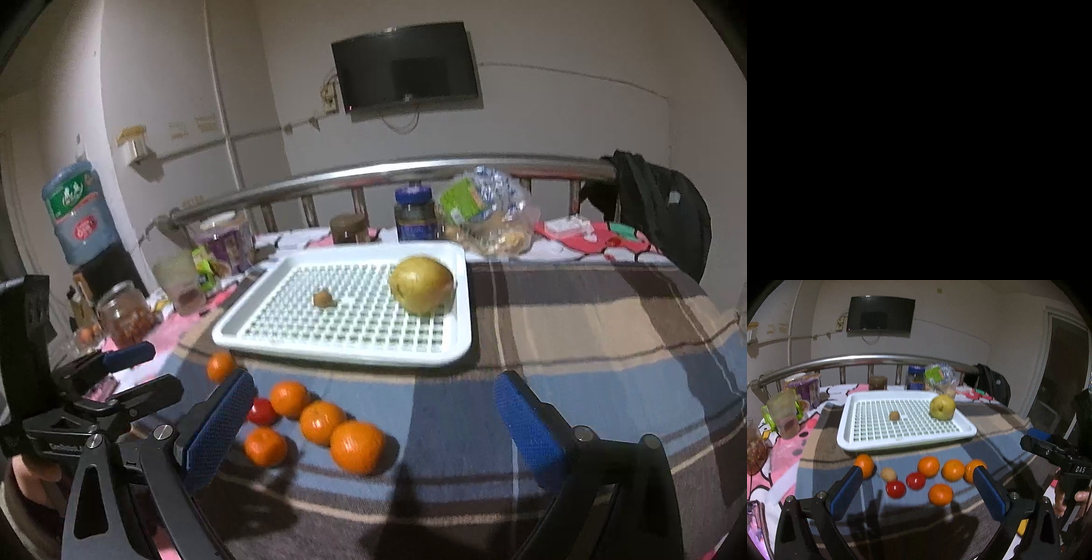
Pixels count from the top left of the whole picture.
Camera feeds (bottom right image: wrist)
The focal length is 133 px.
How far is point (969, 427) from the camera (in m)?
0.323
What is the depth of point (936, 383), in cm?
50.8
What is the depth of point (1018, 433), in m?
0.402
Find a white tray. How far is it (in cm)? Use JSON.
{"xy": [907, 439], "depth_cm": 24.0}
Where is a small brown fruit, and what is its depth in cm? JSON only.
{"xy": [894, 415], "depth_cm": 31.8}
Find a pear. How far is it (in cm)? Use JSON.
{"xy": [942, 410], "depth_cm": 33.1}
